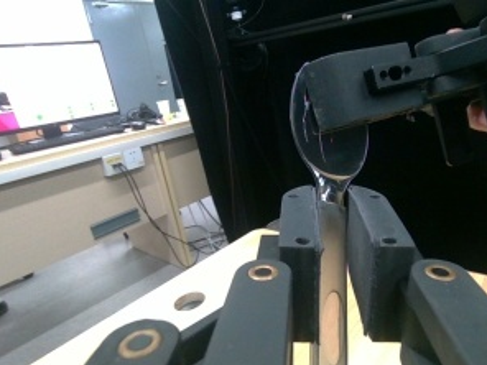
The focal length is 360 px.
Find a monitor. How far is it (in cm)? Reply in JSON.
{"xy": [23, 86], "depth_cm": 152.5}
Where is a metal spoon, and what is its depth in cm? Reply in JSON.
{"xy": [331, 152], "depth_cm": 11.7}
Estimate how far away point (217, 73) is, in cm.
147.1
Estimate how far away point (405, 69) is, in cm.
12.7
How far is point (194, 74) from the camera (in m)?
1.462
